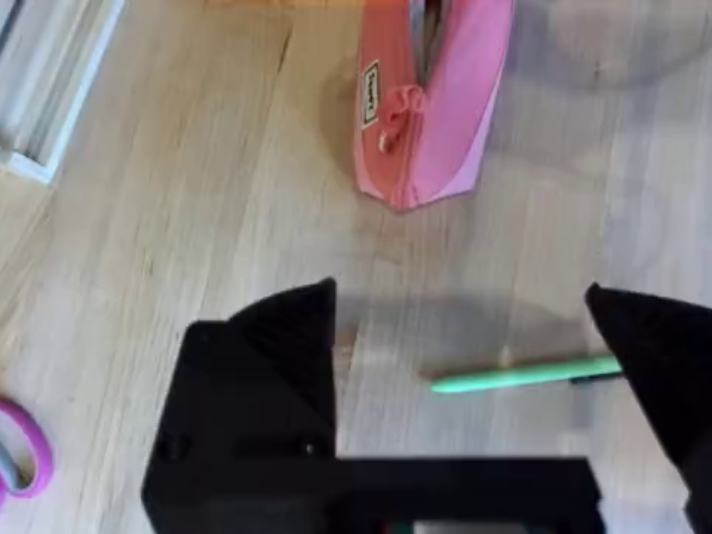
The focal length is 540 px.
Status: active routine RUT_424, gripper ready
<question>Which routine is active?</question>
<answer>RUT_424</answer>
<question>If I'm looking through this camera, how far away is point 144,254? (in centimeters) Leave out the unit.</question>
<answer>36.6</answer>
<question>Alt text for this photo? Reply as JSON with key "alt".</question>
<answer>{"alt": "A black gripper above a wooden table with a pink zippered pouch, a green pen and part of a purple handle"}</answer>
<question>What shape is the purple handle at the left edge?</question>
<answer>It is a rounded loop.</answer>
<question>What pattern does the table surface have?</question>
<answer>Light wood grain</answer>
